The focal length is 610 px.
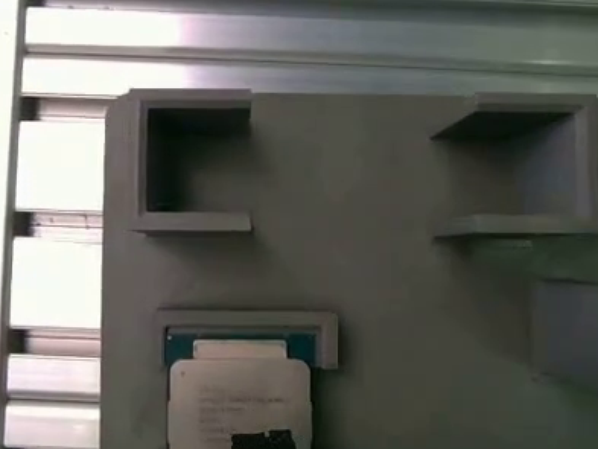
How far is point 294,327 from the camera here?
7.47 inches

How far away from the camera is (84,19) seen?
0.667ft

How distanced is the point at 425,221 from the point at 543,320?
0.050 metres

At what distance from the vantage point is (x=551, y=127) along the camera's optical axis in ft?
0.608

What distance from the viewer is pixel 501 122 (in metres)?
0.187

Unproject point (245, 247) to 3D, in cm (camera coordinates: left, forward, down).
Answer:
(1.8, 19.9, 0.8)

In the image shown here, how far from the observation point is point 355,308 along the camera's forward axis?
0.203m

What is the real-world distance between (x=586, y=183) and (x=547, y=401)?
78mm

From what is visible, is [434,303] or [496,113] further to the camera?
[434,303]

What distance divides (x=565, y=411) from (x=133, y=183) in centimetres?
15.9

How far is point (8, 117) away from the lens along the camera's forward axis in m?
0.198

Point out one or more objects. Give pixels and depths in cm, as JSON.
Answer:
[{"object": "fixture plate", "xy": [429, 308], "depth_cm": 20.5}, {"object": "cpu", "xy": [235, 396], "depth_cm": 18.2}]

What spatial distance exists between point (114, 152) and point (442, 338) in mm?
125

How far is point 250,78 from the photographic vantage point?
0.686ft

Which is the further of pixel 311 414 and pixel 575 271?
pixel 575 271

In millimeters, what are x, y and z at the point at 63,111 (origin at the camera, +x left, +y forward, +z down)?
(82, 202, -39)

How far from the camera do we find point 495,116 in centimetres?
17.9

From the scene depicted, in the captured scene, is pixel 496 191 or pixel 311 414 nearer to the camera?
pixel 311 414
